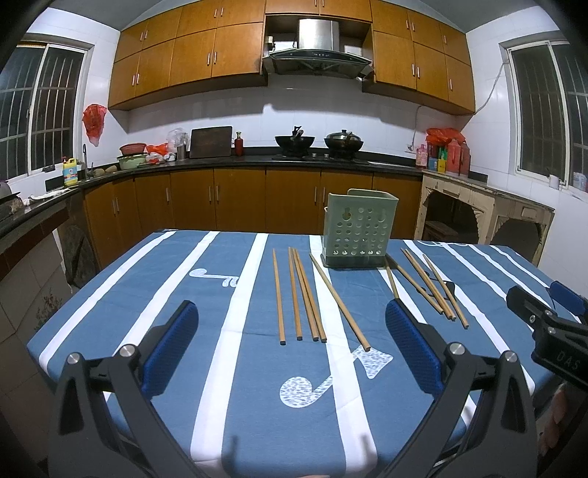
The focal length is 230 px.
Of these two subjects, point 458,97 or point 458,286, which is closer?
point 458,286

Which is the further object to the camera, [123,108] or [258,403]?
[123,108]

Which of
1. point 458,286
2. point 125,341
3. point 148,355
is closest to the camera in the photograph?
point 148,355

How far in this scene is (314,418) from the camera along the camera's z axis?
0.519 ft

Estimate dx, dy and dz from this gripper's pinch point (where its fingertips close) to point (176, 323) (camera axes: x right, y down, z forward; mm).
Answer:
(-53, 3, -43)

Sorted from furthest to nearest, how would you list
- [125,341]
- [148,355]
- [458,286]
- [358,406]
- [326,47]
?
[326,47] > [458,286] > [125,341] > [358,406] > [148,355]

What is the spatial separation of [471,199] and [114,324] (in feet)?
4.57

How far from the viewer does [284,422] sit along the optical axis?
0.15 metres

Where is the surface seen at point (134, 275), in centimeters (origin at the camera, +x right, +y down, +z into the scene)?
(-30.2, 6.7, 34.8)

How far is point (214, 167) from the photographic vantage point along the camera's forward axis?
1.46 m

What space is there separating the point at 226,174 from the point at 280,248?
1.18 metres

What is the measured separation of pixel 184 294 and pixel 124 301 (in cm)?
10.8

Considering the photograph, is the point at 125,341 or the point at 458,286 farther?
the point at 458,286

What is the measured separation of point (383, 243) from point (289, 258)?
18.9 cm

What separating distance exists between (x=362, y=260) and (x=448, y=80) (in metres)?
2.12

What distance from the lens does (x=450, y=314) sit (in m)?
0.27

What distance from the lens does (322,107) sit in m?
1.79

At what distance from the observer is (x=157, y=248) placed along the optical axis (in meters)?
0.46

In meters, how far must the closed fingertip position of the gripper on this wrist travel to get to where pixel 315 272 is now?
0.28

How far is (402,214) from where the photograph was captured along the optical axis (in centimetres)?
156.9

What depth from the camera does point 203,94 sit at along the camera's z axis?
172.5 cm

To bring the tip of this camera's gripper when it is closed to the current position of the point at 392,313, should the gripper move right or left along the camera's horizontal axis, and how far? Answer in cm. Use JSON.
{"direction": "right", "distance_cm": 5.3}

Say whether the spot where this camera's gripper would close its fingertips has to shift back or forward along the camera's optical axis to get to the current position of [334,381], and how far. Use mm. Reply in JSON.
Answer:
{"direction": "forward", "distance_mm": 68}

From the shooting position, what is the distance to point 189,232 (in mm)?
555

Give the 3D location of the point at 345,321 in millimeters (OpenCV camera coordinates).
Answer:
(71, 111, 286)

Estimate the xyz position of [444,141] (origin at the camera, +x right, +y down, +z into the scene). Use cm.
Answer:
(141.2, -92.2, 162.1)

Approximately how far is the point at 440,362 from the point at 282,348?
0.21 m
